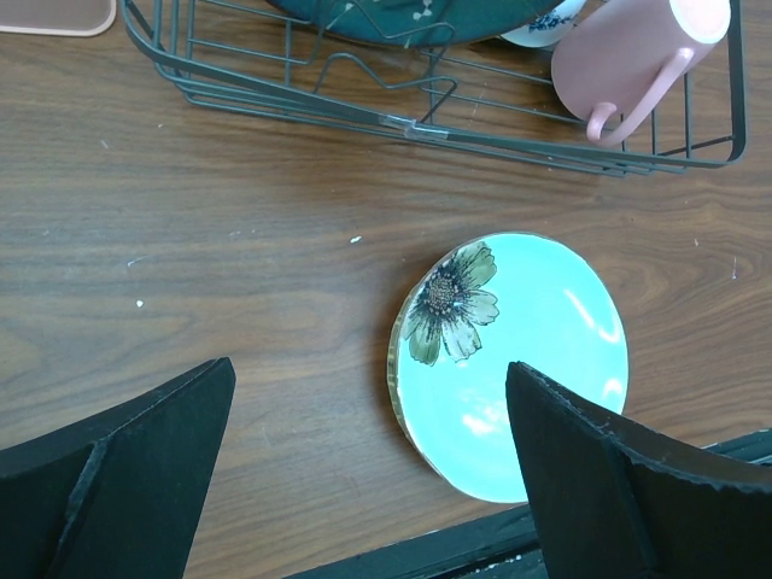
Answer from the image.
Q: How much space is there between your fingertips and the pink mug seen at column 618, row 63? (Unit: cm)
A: approximately 32.5 cm
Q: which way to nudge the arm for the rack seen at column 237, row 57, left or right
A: left
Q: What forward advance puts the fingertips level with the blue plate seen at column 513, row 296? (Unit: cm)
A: approximately 16.2 cm
